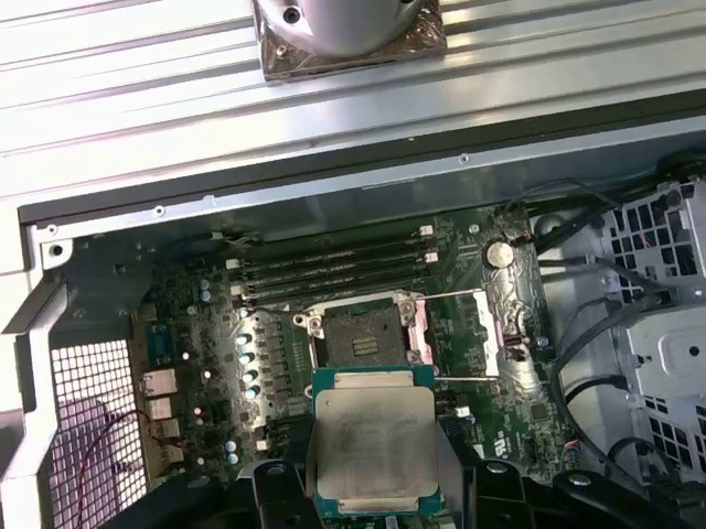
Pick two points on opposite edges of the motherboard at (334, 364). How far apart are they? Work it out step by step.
Actual size ≈ 30.2 cm
Opposite edges: (143, 386), (552, 341)
Apparent size = √((552 − 143)² + (386 − 341)²) = 411 px
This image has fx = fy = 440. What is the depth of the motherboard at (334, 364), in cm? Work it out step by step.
Distance = focal length × actual size / apparent size = 440 × 30.2 / 411 = 32.3 cm
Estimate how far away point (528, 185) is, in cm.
29.9
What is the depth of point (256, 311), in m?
0.34
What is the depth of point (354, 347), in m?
0.33
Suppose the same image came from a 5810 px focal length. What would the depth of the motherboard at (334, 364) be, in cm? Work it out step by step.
Distance = focal length × actual size / apparent size = 5810 × 30.2 / 411 = 426.9 cm
